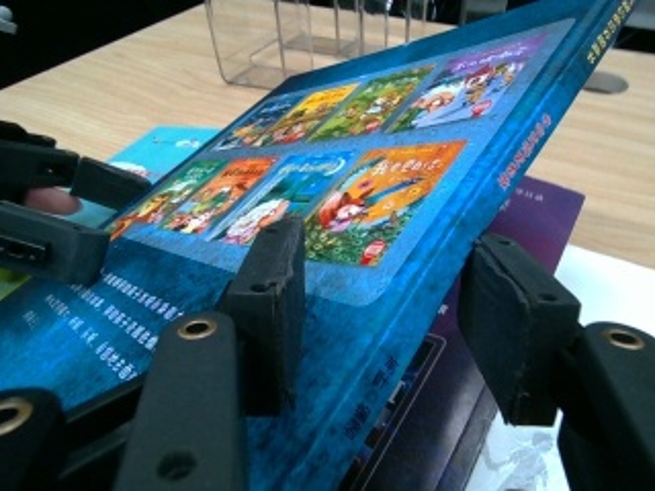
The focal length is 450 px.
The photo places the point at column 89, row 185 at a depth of 25.5 cm.
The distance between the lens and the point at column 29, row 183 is 23.2 cm.
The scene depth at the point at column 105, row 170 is 25.7 cm.
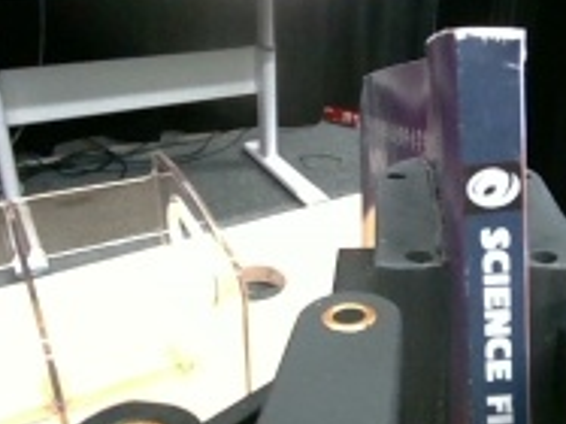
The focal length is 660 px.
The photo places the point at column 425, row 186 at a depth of 10.4 cm.
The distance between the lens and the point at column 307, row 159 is 222.3 cm.
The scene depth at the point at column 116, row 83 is 191.0 cm.
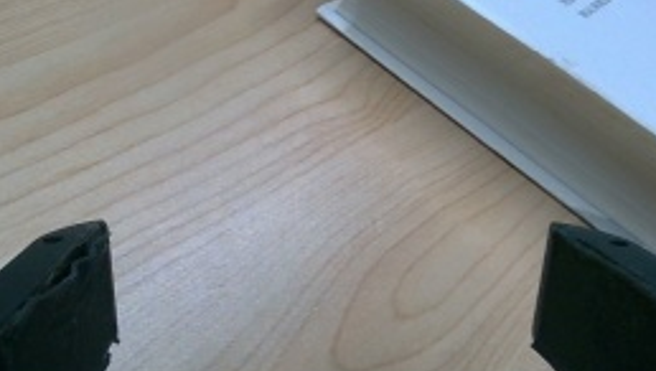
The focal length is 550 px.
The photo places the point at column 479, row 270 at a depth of 15.1 cm.
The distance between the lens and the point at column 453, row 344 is 13.5 cm.
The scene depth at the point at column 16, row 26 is 17.0 cm.
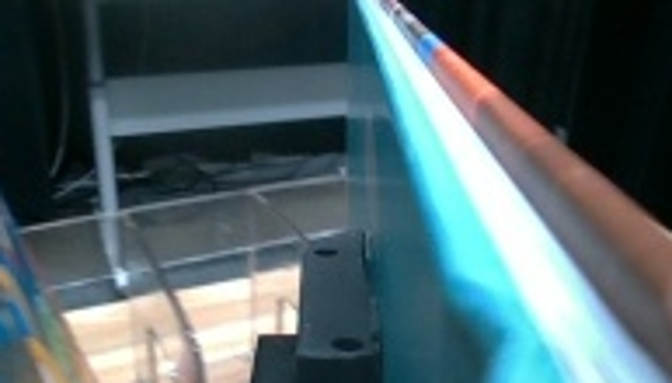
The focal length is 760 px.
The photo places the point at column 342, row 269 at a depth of 12.0 cm.
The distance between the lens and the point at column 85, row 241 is 42.0 cm.
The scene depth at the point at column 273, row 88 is 206.3 cm.
